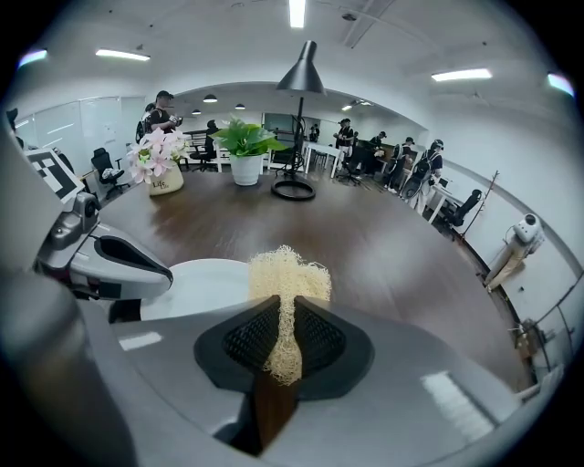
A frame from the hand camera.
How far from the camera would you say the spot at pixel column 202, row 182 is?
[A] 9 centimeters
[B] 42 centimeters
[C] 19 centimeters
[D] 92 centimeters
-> [B] 42 centimeters
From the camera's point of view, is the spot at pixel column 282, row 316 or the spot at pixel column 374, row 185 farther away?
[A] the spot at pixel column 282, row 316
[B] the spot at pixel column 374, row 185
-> [B] the spot at pixel column 374, row 185
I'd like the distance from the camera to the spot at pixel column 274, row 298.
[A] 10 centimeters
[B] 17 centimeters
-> [A] 10 centimeters
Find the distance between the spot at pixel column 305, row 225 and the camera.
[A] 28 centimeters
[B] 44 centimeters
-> [A] 28 centimeters
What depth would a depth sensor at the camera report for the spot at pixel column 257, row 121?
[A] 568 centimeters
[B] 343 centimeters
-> [B] 343 centimeters
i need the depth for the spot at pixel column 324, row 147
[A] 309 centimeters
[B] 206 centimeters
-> [A] 309 centimeters
